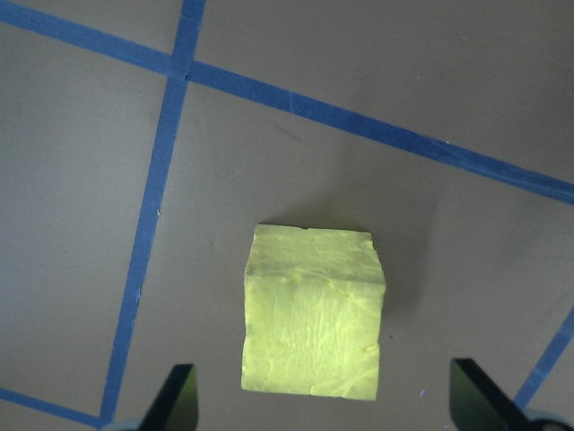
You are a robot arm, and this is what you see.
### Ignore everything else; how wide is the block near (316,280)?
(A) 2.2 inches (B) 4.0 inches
A

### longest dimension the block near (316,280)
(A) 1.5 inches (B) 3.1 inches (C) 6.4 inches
B

